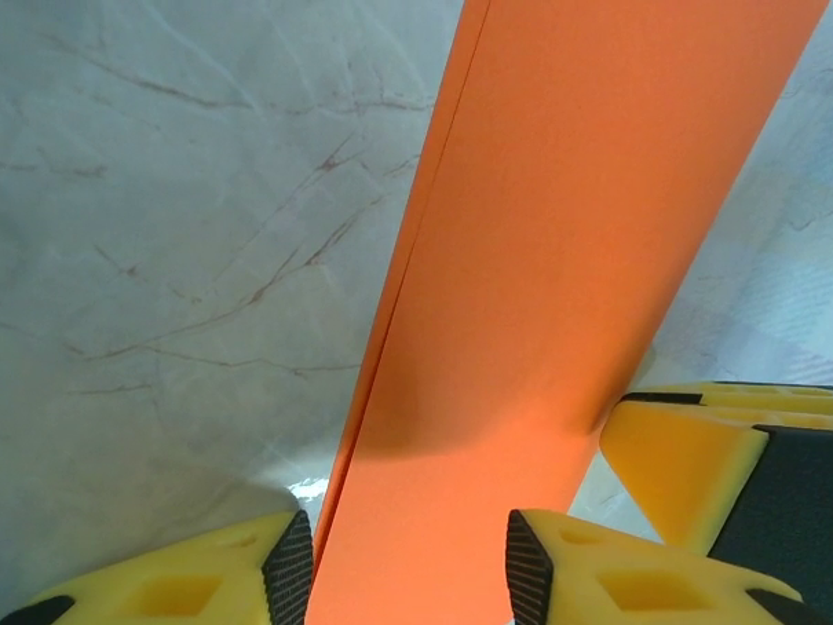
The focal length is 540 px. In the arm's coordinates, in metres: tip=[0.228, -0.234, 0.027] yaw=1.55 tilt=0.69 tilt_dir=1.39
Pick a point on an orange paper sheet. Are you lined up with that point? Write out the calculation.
Orange paper sheet: at (598, 123)
Where the gripper would land if lowered vertically: (366, 495)
Gap right in the picture ≈ 0.050 m
Gap up in the picture ≈ 0.060 m
Picture right, in the arm's axes = (cos(yaw), sin(yaw)) = (cos(1.55), sin(1.55)) = (0.021, 1.000)
Picture up, in the arm's axes = (-sin(yaw), cos(yaw)) = (-1.000, 0.021)
Move = gap right * picture right + gap up * picture up = 0.050 * (0.021, 1.000) + 0.060 * (-1.000, 0.021) = (-0.059, 0.051) m
Target = tip + move = (0.228, -0.234) + (-0.059, 0.051) = (0.169, -0.183) m
Distance to move = sqrt((-0.059)^2 + 0.051^2) = 0.078 m
Lined up (within 0.02 m)? 0.078 >= 0.02, so no
